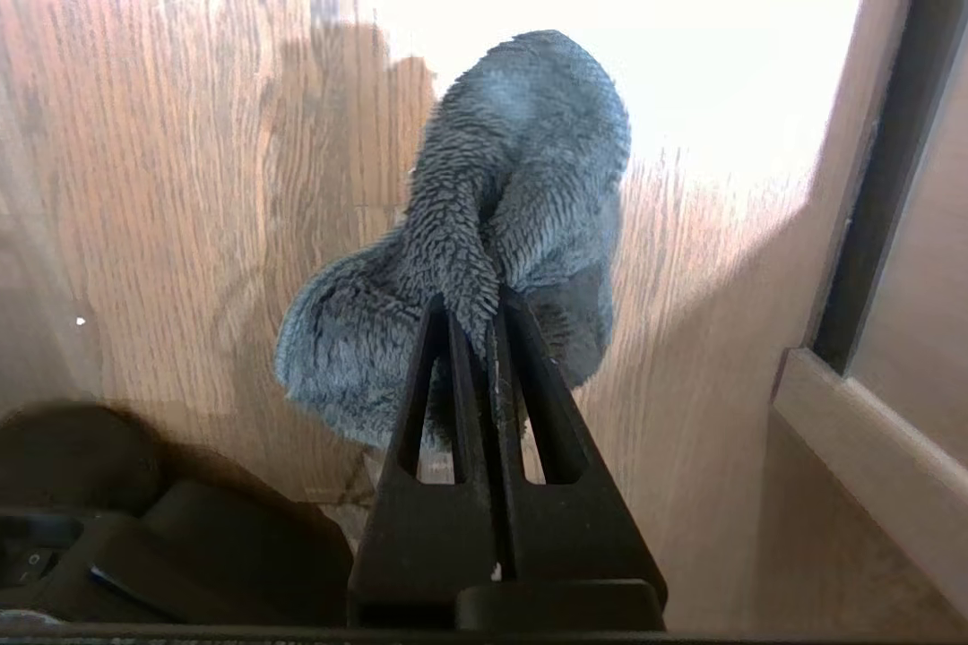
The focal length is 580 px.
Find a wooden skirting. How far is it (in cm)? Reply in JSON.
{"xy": [883, 467], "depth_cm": 37.4}
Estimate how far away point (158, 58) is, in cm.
41.9
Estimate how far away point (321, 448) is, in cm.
55.2
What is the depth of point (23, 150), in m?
0.450
